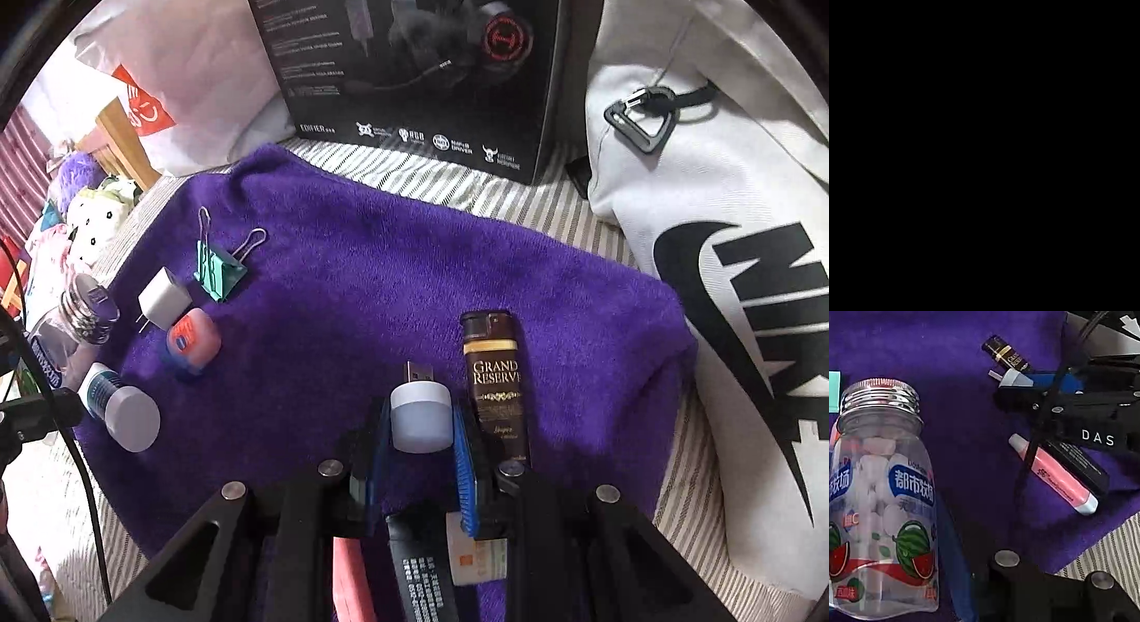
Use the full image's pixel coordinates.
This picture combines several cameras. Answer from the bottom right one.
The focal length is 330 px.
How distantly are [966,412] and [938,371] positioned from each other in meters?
0.038

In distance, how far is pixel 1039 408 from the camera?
219mm

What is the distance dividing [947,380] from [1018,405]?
5.7 cm

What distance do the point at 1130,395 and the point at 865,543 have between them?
0.171m

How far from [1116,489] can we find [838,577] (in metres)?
0.249

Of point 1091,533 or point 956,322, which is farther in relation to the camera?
point 956,322

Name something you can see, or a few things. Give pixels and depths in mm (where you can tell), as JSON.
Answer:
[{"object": "pink marker", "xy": [1055, 474], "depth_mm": 238}, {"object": "clear candy bottle", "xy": [882, 503]}, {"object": "purple towel", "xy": [910, 332], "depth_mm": 234}]

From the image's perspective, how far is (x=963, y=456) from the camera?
223 millimetres

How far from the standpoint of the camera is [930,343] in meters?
0.245

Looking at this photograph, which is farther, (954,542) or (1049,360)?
(1049,360)

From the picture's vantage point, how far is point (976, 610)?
7.6cm

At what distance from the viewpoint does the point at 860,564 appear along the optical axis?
0.270 ft

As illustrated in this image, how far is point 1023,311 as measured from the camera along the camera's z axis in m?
0.283

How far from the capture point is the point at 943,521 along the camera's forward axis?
10.6 centimetres

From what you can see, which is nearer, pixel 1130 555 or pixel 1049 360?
pixel 1130 555

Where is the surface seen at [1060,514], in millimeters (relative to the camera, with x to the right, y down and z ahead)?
(59, 37, 245)

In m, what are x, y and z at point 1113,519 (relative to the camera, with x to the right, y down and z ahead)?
(0.097, 0.041, 0.229)

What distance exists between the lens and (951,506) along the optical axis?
0.107m
